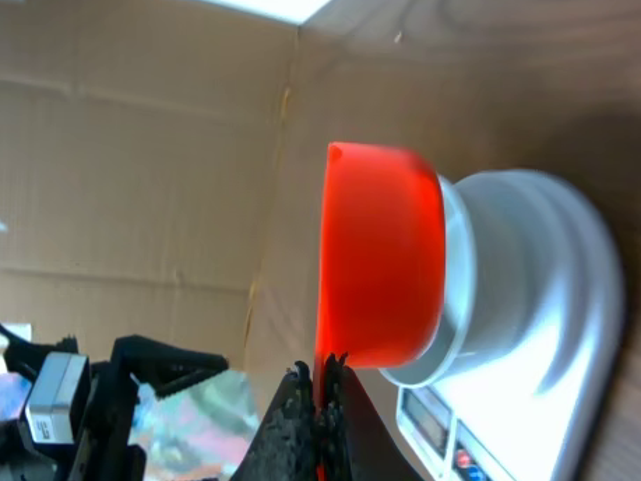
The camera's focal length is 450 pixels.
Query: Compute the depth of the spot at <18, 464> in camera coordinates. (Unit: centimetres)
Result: 30.1
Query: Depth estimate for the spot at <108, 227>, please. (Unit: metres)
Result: 0.961
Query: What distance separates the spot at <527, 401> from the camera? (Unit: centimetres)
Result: 24.4
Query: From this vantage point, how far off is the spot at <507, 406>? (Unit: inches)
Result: 10.1
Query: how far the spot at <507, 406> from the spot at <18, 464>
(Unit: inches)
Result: 12.6
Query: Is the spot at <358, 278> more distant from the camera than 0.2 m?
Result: No.
